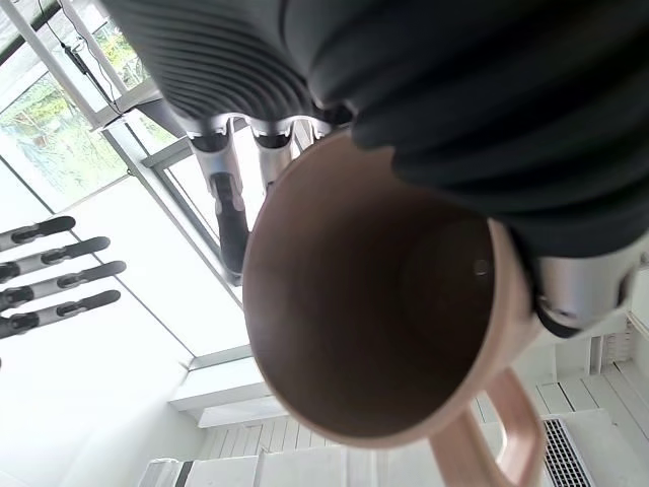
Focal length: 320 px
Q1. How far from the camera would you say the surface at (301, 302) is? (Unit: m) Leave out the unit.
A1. 0.131

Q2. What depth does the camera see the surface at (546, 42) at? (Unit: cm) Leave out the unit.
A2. 3.8

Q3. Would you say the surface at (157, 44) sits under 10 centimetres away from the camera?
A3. yep

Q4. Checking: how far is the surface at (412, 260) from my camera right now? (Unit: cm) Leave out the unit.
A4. 15.7

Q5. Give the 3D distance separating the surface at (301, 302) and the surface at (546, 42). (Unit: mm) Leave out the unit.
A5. 110

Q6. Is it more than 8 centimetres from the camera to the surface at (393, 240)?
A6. yep

